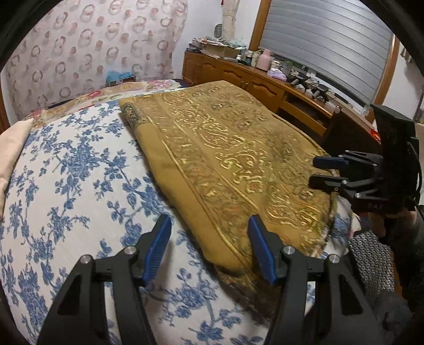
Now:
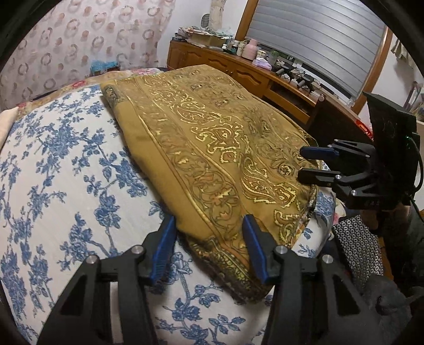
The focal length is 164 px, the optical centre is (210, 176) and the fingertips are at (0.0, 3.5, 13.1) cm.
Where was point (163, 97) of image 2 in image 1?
[184, 118]
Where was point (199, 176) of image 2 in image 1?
[227, 208]
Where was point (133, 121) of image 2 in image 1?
[157, 146]
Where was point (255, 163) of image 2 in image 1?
[278, 190]
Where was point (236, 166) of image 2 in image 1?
[262, 196]
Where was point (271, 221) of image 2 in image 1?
[296, 244]
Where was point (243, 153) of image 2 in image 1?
[268, 182]
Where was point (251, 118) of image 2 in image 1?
[274, 142]
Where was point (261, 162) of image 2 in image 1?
[284, 189]
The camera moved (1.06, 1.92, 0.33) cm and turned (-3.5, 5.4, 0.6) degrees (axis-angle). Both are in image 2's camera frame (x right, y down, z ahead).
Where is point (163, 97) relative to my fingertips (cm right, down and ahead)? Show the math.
In image 1: (184, 118)
Lens distortion: too large to triangulate
Depth by eye ≈ 23.3 cm
Right of the camera ≈ -7.5 cm
Down from the camera ≈ -12.6 cm
From the fingertips = (right, down, depth) − fingertips = (-7.5, -12.6, 23.3) − (0.0, 3.5, 13.1) = (-7.5, -16.1, 10.2) cm
Between the fingers? no
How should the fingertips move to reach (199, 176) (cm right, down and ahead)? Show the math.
In image 1: (227, 208)
Lens distortion: small
Corrected for the turn = (227, 208) rotated by (3.5, -5.4, -0.6) degrees = (212, 197)
Disparity in y = 197 − 176 = 21 px
Pixels from centre = 197 − 176 = 21 px
Depth = (focal length × move down − pixels from centre × move ahead) ÷ disparity = (164 × 1.92 − 21 × 0.33) ÷ 21 = (314.88 − 6.93) ÷ 21 = 307.95 ÷ 21 = 14.7 cm
Right of the camera = (x − centre x) × depth ÷ focal length = (199 − 210) × 14.7 ÷ 164 = -1.0 cm
Down from the camera = (y − centre y) × depth ÷ focal length = (176 − 176) × 14.7 ÷ 164 = 0.0 cm
From the fingertips = (right, down, depth) − fingertips = (-1.0, 0.0, 14.7) − (0.0, 3.5, 13.1) = (-1.0, -3.5, 1.6) cm
Between the fingers? no
